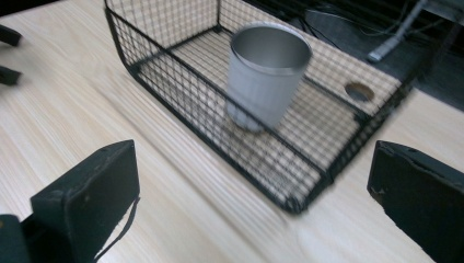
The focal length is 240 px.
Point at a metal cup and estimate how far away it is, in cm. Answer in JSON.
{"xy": [266, 75], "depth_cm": 22.8}
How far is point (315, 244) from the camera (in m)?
0.24
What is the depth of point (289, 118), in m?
0.33
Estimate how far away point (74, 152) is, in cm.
27.7
